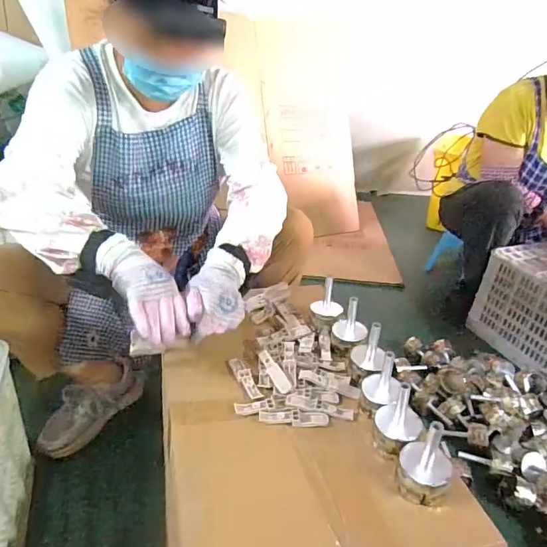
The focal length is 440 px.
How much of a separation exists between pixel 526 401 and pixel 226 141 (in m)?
0.965

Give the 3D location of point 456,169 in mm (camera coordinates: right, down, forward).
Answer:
(752, -427, 1808)

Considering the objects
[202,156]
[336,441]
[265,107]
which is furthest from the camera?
[265,107]

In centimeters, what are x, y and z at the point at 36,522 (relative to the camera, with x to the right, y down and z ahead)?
(-46.6, 49.1, 86.6)

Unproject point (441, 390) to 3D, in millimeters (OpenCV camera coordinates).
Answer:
(445, 309, 1169)

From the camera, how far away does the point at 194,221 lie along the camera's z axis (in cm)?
97.0

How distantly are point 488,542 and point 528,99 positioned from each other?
1381mm

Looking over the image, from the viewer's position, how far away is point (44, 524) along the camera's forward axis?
87.3 centimetres

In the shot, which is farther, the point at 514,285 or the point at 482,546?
the point at 514,285

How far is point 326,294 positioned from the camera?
811 mm

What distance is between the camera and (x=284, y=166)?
1.992 meters

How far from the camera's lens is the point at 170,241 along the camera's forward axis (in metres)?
0.971

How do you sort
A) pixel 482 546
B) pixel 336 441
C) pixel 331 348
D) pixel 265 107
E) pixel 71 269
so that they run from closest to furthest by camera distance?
1. pixel 482 546
2. pixel 336 441
3. pixel 71 269
4. pixel 331 348
5. pixel 265 107

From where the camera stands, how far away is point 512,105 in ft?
4.739

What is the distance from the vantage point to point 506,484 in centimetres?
95.1

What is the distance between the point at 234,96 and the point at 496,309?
1.142 metres

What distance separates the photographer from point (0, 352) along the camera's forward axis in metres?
0.761

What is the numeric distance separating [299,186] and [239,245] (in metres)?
1.338

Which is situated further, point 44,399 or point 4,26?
point 4,26

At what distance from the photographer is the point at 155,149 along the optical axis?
85.3cm

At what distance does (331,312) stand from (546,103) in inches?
47.27

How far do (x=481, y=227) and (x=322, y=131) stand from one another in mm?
1091

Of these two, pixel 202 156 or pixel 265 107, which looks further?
pixel 265 107
